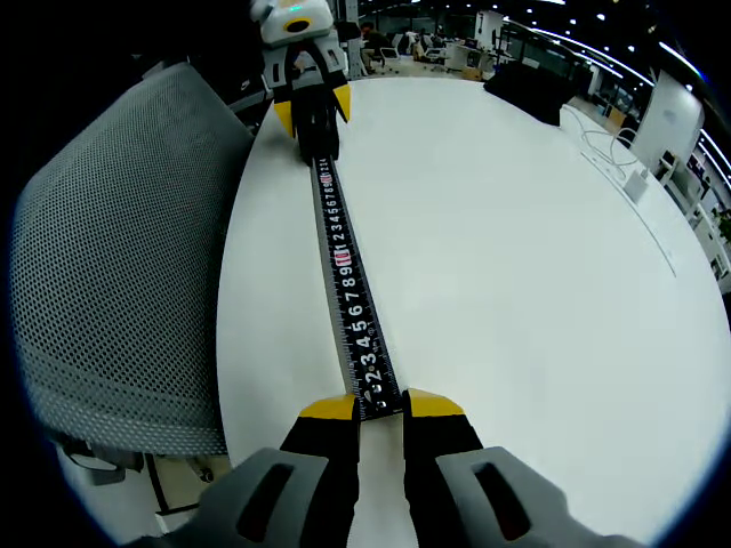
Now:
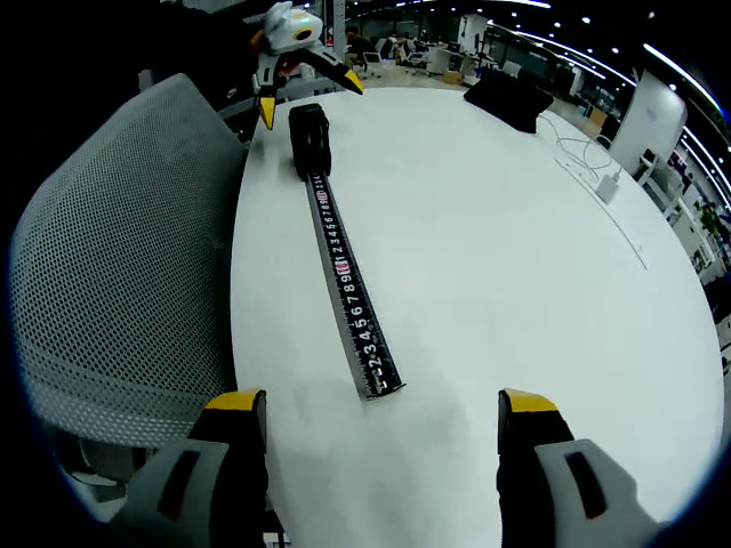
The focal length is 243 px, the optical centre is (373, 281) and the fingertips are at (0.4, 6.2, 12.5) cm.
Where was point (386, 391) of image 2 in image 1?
[384, 413]
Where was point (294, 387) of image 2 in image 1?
[278, 403]
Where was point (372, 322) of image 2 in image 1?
[374, 325]
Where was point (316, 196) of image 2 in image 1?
[320, 179]
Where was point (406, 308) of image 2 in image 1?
[413, 312]
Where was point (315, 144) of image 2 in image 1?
[320, 124]
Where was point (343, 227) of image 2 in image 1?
[347, 211]
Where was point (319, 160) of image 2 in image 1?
[325, 143]
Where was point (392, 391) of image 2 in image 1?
[391, 413]
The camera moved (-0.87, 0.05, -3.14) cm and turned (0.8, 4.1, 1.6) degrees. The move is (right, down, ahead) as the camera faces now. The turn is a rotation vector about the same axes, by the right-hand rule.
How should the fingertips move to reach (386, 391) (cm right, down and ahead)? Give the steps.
Match in image 1: (384, 413)
Lens distortion: too large to triangulate
Estimated depth ≈ 14.4 cm
Right of the camera ≈ 0.8 cm
Down from the camera ≈ 7.0 cm
Offset = (right, down, depth) - fingertips = (0.8, 7.0, 14.4) - (0.4, 6.2, 12.5) = (0.4, 0.8, 1.9) cm
Between the fingers? no
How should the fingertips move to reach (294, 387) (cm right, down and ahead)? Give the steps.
Match in image 1: (278, 403)
Lens distortion: too large to triangulate
Estimated depth ≈ 15.6 cm
Right of the camera ≈ -5.7 cm
Down from the camera ≈ 7.6 cm
Offset = (right, down, depth) - fingertips = (-5.7, 7.6, 15.6) - (0.4, 6.2, 12.5) = (-6.1, 1.4, 3.1) cm
Between the fingers? no
